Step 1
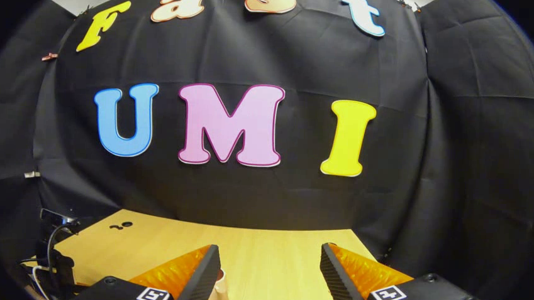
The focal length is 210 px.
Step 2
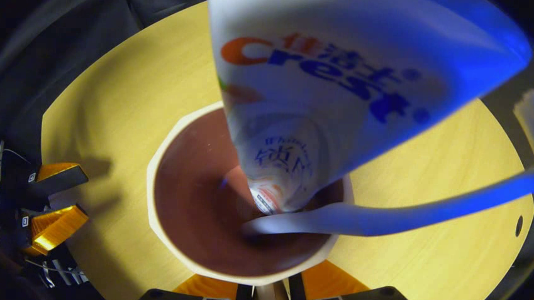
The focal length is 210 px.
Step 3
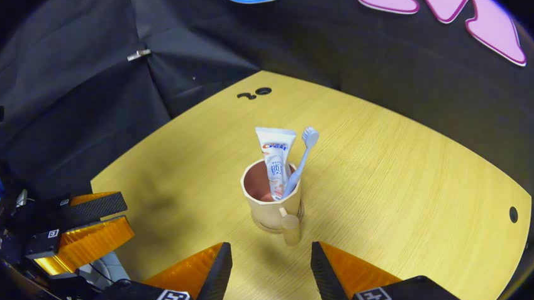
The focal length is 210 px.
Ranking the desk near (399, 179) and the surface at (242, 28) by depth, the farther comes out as the surface at (242, 28).
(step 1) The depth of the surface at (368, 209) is 704 mm.
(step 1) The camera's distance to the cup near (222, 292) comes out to 293 mm.
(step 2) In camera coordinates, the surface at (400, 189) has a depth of 183 mm.
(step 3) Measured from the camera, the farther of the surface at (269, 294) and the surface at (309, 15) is the surface at (309, 15).
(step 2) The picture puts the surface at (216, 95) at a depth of 248 mm.
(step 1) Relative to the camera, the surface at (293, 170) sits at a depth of 680 mm.
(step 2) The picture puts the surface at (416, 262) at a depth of 146 mm.
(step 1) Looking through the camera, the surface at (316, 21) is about 594 mm away.
